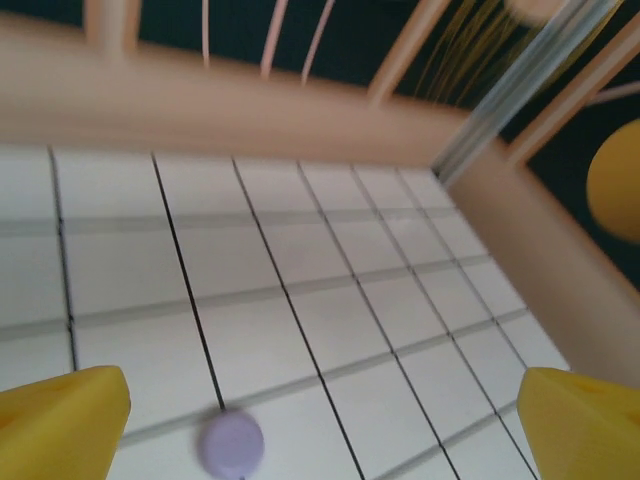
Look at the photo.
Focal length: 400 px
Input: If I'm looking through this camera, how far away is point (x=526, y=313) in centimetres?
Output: 59.7 cm.
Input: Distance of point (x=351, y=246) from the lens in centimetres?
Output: 51.8 cm.
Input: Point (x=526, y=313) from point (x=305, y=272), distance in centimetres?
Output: 36.8 cm.
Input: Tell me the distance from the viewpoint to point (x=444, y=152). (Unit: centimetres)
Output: 76.4 cm.
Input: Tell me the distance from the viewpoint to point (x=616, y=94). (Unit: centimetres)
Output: 56.4 cm.
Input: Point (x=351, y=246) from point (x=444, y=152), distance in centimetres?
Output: 36.5 cm.
